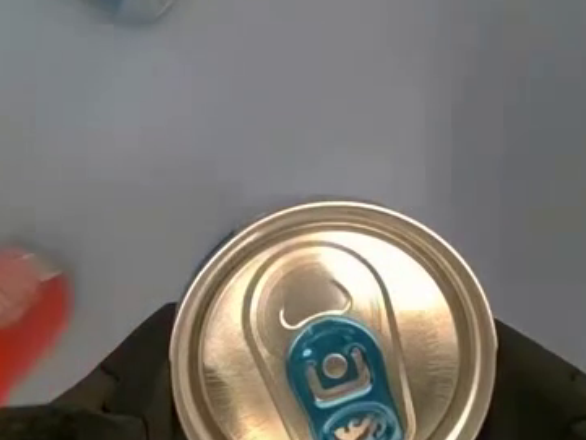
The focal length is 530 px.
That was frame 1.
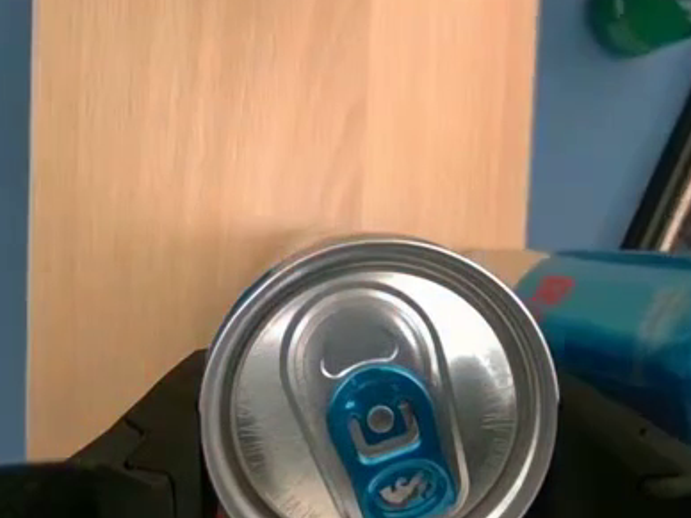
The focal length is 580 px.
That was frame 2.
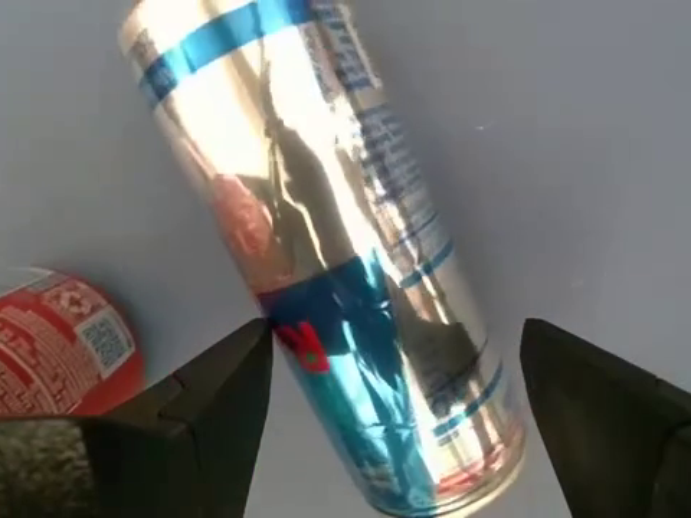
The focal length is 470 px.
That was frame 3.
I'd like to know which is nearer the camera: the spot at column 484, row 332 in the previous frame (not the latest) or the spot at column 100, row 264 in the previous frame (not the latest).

the spot at column 484, row 332 in the previous frame (not the latest)

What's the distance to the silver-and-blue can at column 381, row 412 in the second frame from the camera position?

That's 8.2 cm.

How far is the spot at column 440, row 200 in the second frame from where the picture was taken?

The spot at column 440, row 200 in the second frame sits about 23.9 cm away.

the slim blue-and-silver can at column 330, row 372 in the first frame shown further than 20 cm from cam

no

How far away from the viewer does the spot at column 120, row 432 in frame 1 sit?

Looks like 5.8 cm.

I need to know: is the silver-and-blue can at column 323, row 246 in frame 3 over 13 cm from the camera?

no

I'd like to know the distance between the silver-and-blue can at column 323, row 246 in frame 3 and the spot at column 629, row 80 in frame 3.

They're about 10.4 cm apart.

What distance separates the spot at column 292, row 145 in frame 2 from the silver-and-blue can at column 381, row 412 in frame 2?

Roughly 15.1 cm in a straight line.

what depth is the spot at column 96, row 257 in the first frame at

Somewhere near 28.1 cm.

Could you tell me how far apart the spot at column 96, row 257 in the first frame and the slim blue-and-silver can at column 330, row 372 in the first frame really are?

Close to 23.0 cm.

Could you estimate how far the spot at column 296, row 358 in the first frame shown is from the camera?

I'd estimate 8.1 cm.

